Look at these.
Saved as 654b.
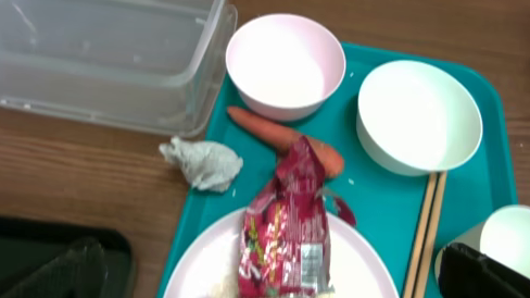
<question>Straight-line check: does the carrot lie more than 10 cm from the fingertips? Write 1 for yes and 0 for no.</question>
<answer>1</answer>
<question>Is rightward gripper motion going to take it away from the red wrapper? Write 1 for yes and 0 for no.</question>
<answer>0</answer>
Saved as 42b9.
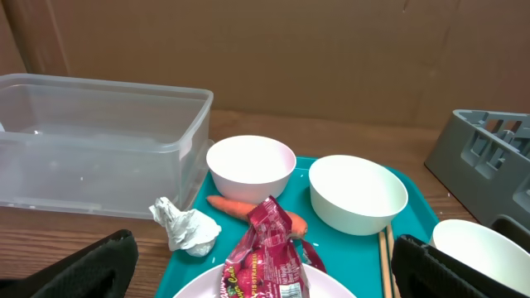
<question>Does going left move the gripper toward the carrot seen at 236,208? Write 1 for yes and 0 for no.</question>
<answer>1</answer>
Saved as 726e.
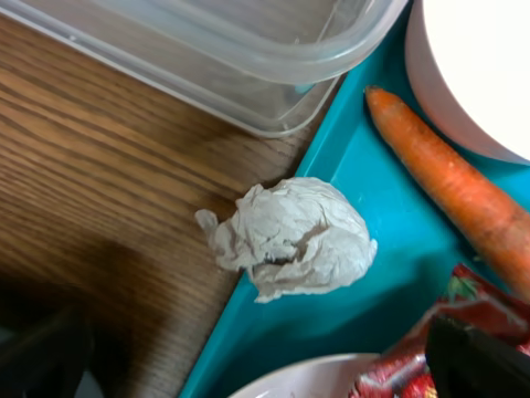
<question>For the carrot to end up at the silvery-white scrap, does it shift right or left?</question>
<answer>left</answer>
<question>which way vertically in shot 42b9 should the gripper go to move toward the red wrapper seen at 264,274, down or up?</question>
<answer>down</answer>
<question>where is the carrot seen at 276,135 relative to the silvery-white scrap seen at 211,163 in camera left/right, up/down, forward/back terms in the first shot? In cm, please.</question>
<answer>right 5.5 cm, up 2.3 cm, forward 4.3 cm</answer>
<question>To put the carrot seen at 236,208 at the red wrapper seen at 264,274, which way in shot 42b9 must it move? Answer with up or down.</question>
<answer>down</answer>
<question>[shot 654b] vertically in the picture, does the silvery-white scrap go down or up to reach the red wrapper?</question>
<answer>down</answer>
